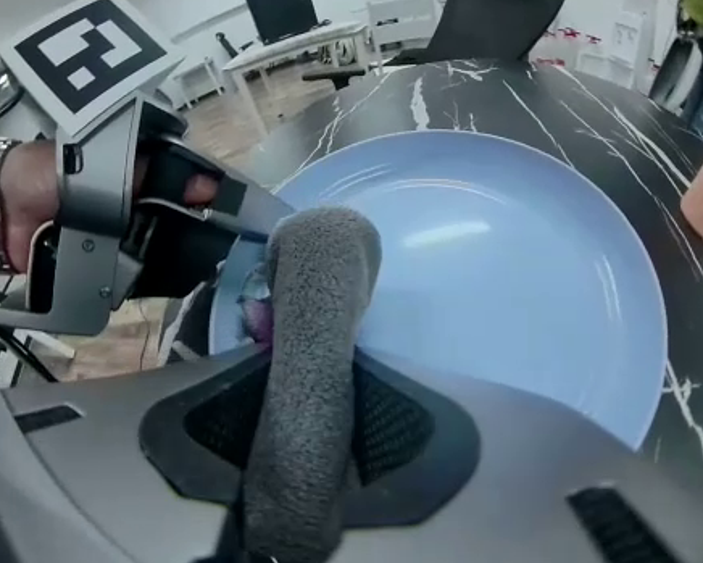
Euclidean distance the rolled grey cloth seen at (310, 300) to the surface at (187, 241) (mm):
92
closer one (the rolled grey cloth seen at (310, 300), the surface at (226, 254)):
rolled grey cloth seen at (310, 300)
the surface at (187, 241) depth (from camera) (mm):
124
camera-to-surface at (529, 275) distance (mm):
140
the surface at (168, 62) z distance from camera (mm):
58
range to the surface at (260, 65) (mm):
922
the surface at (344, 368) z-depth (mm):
88
